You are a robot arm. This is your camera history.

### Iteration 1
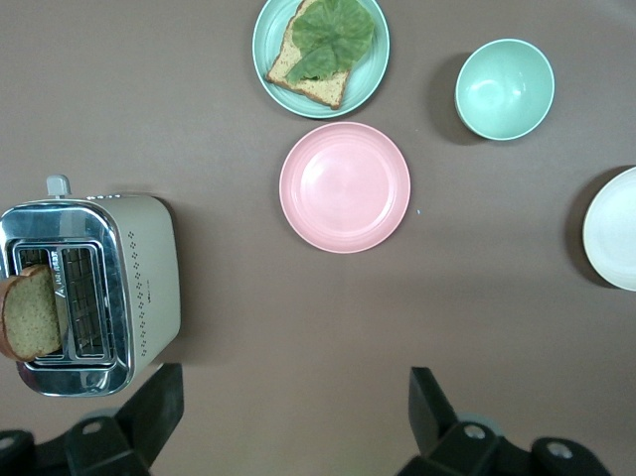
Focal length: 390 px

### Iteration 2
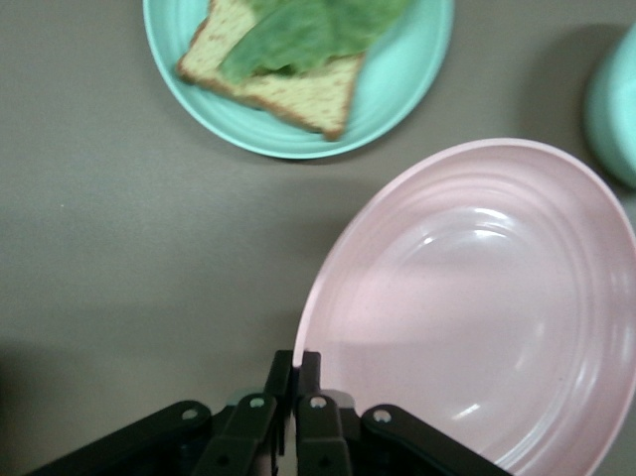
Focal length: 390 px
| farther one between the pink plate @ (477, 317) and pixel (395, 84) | pixel (395, 84) |
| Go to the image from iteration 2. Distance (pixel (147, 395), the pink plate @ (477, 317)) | 10 inches |
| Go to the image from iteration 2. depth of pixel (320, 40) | 9 inches |
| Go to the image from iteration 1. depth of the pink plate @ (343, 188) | 24 inches |
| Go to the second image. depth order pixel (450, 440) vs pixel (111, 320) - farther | pixel (111, 320) |
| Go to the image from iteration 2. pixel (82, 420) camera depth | 12 inches |
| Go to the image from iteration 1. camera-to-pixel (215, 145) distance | 24 inches |
